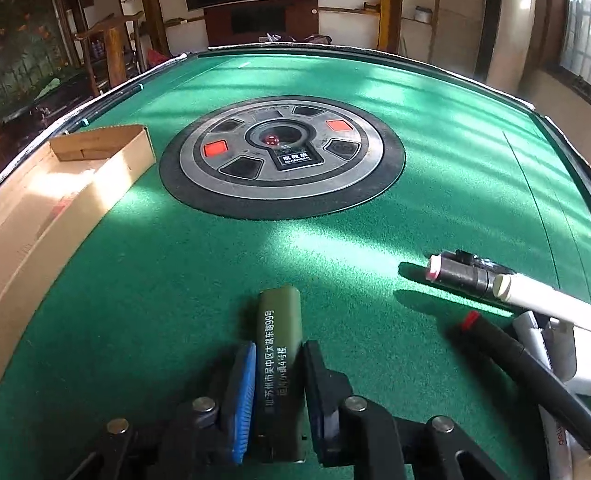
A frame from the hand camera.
**Question:** I need to know which of point (280, 245) and point (387, 370) is farther from the camera.
**Answer:** Point (280, 245)

**Question:** I need to know: is point (233, 29) over 400 centimeters from the camera? Write 1 for yes and 0 for no.
**Answer:** 0

**Question:** distance camera the olive-green lighter near (280, 370)
Answer in cm.
**Answer:** Approximately 9.8 centimeters

**Question:** Which one is closer up, point (262, 230) or point (330, 287)?
**Answer:** Point (330, 287)

**Question:** How far into the scene is point (67, 255), counting from the camera, in cm?
**Answer:** Approximately 16.5 centimeters

**Question:** Is the gap between the camera and point (100, 271) smaller than 9.9 centimeters? Write 1 for yes and 0 for no.
**Answer:** 0

**Question:** Estimate the true distance between the olive-green lighter near (280, 370) and point (387, 370). Answer in cm.
**Answer:** Approximately 5.6 centimeters

